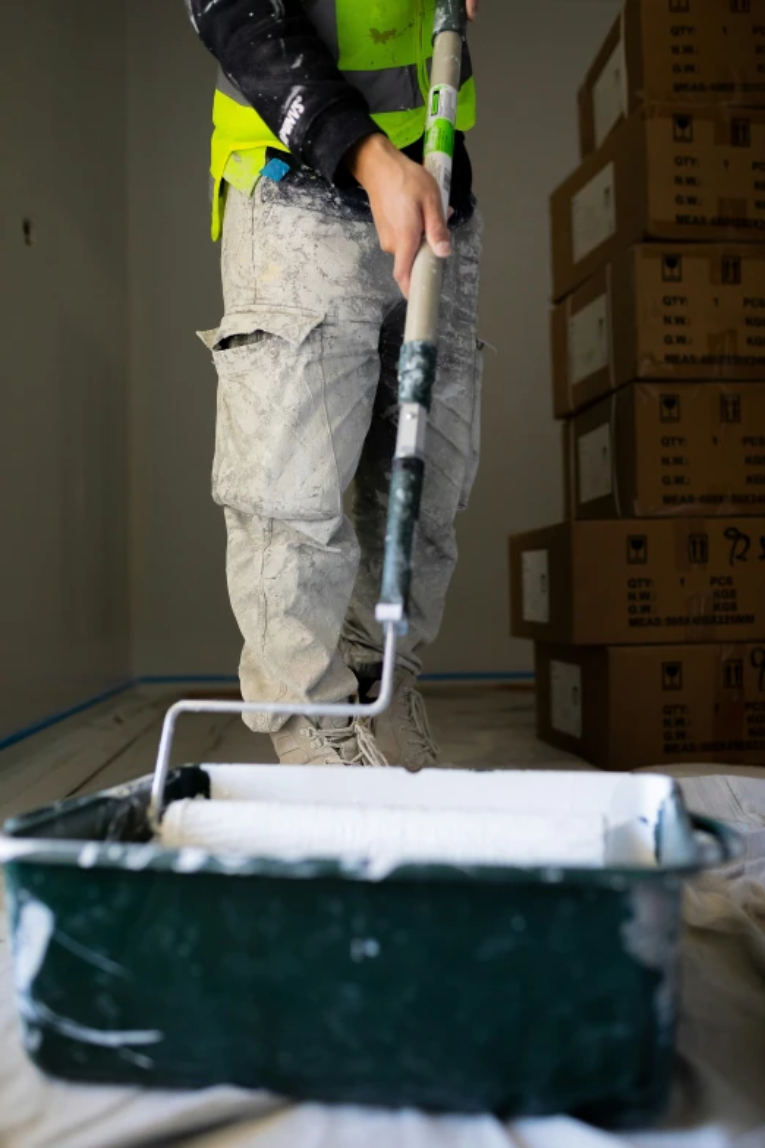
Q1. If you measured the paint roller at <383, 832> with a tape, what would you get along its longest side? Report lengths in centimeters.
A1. About 26.1 cm, I think.

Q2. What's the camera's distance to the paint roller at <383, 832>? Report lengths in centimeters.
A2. Looks like 82.4 cm.

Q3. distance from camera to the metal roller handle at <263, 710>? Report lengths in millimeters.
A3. The camera is 839 mm from the metal roller handle at <263, 710>.

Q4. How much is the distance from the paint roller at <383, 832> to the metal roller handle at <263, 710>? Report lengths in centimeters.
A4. I get 10.3 cm.

